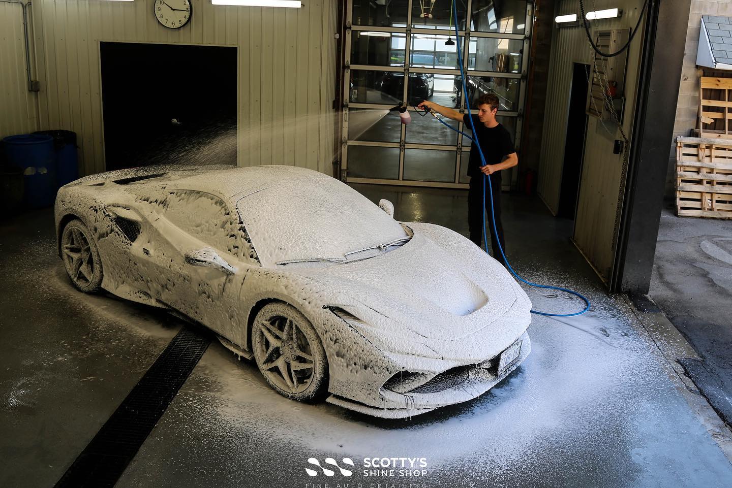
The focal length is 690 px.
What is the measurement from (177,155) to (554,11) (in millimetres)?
6226

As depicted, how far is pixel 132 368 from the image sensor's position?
15.6 ft

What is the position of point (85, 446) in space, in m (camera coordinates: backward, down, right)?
(-3.83, 1.12, -1.55)

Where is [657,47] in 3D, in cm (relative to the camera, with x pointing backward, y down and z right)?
(-613, -174, 257)

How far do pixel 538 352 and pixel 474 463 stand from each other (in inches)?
64.5

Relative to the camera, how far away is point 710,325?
236 inches

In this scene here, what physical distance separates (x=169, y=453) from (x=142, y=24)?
805 centimetres

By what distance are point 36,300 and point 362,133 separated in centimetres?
648

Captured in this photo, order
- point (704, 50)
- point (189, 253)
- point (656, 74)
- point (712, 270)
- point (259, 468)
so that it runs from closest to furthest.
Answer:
point (259, 468), point (189, 253), point (656, 74), point (712, 270), point (704, 50)

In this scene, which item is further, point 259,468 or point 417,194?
point 417,194

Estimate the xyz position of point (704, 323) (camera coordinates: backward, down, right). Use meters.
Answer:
(-6.05, 0.70, 2.95)

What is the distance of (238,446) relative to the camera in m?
3.89

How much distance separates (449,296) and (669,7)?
357 centimetres

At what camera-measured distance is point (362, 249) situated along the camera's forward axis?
192 inches

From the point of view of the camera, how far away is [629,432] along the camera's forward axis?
4.18m

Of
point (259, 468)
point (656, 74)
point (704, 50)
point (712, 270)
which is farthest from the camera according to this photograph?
point (704, 50)

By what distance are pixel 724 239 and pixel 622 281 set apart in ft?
10.6

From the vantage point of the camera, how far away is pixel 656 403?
15.0 feet

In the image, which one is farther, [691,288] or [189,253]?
[691,288]

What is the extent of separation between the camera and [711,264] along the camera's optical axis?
25.6 ft

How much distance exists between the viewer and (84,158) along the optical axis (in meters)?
10.6

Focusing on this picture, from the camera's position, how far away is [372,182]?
11383mm

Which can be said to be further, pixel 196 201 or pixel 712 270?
pixel 712 270
